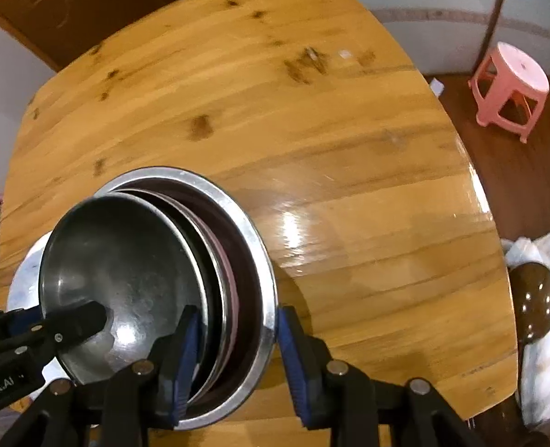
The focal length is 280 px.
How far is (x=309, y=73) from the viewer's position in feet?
0.857

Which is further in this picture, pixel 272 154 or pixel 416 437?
pixel 272 154

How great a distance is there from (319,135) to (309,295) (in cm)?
13.6

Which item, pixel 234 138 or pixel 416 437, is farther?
pixel 234 138

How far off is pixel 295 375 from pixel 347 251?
0.140 metres

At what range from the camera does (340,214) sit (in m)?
0.216

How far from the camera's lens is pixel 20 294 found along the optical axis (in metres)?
0.232

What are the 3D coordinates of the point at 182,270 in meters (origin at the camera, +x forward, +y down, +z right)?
(0.129, 0.022, -0.044)

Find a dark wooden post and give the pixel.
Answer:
(533, 296)

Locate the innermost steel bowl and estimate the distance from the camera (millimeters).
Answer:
(126, 273), 138 millimeters

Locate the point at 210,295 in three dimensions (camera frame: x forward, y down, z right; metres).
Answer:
(0.114, 0.030, -0.027)

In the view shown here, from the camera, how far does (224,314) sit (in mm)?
115

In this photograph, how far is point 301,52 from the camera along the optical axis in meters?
0.273

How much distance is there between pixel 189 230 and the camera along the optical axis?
0.399 ft

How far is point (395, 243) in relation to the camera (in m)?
0.202

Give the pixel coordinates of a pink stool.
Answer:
(510,84)

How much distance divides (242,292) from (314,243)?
0.315 ft

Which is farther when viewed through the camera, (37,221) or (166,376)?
(37,221)

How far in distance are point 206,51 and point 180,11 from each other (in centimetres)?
16.4

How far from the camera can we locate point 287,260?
0.215 m
